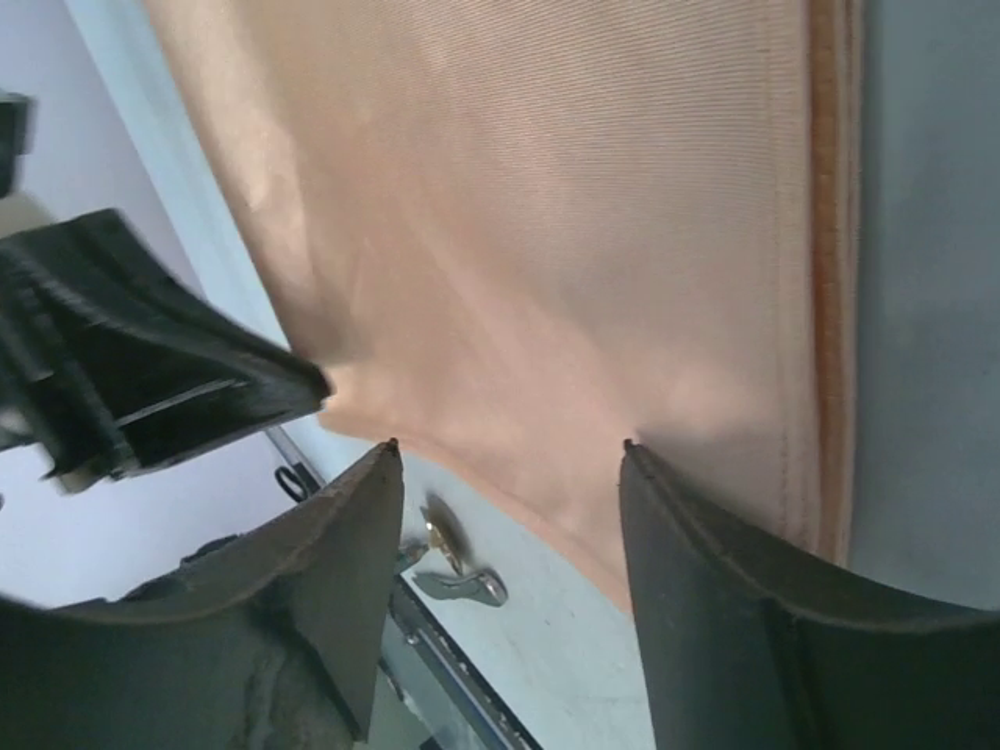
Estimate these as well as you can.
Q: How far am I from the cloth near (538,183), measured at the fingertips, in metres? Tell me briefly.
A: The cloth is 0.058 meters away.
